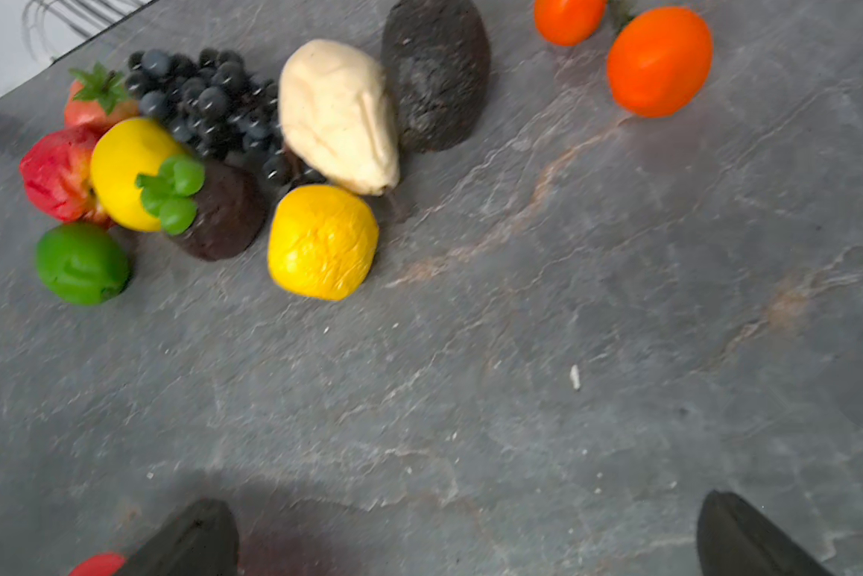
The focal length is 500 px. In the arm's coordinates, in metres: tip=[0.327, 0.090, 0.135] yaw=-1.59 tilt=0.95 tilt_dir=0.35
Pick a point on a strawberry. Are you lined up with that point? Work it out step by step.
Strawberry: at (57, 160)
Spot straight below the gripper: (602, 485)
Offset right in the picture ≈ -0.356 m
Offset up in the picture ≈ 0.199 m
Picture right, in the arm's axes = (cos(yaw), sin(yaw)) = (cos(-1.59), sin(-1.59)) = (-0.019, -1.000)
Picture up, in the arm's axes = (-sin(yaw), cos(yaw)) = (1.000, -0.019)
Move = offset right * picture right + offset up * picture up = -0.356 * (-0.019, -1.000) + 0.199 * (1.000, -0.019) = (0.206, 0.352) m
Target = tip + move = (0.327, 0.090) + (0.206, 0.352) = (0.533, 0.442) m
Distance to move = sqrt(0.206^2 + 0.352^2) = 0.408 m
Lined up (within 0.02 m)? 0.408 >= 0.02, so no
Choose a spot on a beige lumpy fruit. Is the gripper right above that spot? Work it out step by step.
Beige lumpy fruit: at (334, 108)
Spot straight below the gripper: (602, 485)
Offset right in the picture ≈ -0.105 m
Offset up in the picture ≈ 0.166 m
Picture right, in the arm's axes = (cos(yaw), sin(yaw)) = (cos(-1.59), sin(-1.59)) = (-0.019, -1.000)
Picture up, in the arm's axes = (-sin(yaw), cos(yaw)) = (1.000, -0.019)
Move = offset right * picture right + offset up * picture up = -0.105 * (-0.019, -1.000) + 0.166 * (1.000, -0.019) = (0.168, 0.102) m
Target = tip + move = (0.327, 0.090) + (0.168, 0.102) = (0.495, 0.192) m
Distance to move = sqrt(0.168^2 + 0.102^2) = 0.197 m
Lined up (within 0.02 m)? 0.197 >= 0.02, so no
